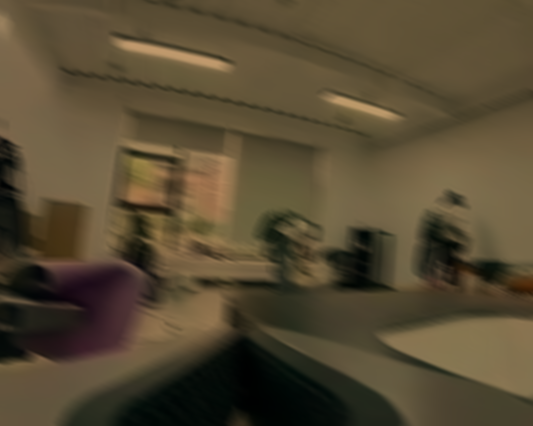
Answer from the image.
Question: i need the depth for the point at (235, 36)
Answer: about 2.61 meters

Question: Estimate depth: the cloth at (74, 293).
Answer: about 0.25 meters

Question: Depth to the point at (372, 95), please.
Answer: about 3.91 meters

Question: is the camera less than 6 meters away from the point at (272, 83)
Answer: yep

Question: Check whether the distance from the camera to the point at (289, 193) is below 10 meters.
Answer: yep

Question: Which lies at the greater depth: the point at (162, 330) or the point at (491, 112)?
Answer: the point at (491, 112)

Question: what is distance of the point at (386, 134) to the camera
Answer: about 4.93 meters

